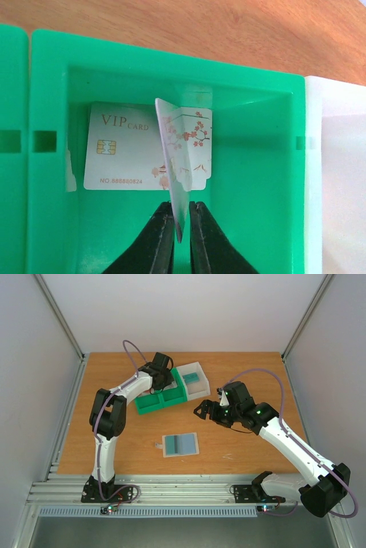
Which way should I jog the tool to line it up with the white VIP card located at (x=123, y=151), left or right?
Left.
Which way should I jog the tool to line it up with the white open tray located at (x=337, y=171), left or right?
Right.
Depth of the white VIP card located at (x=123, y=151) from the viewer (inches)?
Looks like 5.8 inches.
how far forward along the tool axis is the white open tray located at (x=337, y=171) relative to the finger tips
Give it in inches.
About 4.0 inches along the axis.
